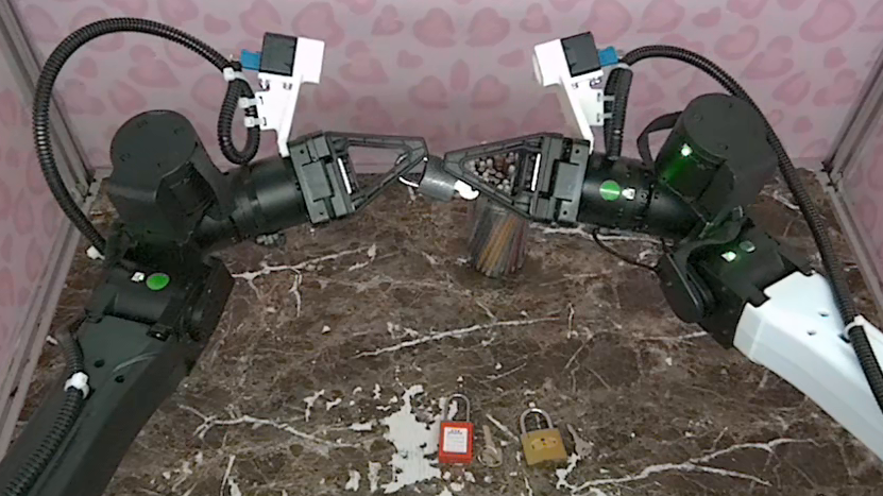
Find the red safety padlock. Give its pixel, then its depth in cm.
(458, 442), 92.5 cm
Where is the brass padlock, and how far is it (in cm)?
(543, 444), 92.9 cm
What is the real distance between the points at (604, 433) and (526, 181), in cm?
47.3
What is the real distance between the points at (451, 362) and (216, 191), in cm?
55.1
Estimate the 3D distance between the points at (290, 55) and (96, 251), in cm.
20.2
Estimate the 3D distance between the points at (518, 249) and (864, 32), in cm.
55.4
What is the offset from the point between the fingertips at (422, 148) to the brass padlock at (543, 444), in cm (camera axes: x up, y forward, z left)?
-31.2, 30.7, -14.3
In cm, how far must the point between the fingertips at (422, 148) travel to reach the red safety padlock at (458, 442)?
43.5
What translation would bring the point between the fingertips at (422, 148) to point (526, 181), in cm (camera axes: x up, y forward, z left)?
-2.8, -2.7, -7.8
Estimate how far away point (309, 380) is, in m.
0.998
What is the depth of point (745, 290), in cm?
55.1
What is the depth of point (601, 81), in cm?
61.5
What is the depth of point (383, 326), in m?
1.053
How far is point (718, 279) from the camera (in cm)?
55.9
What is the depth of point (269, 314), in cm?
106.3
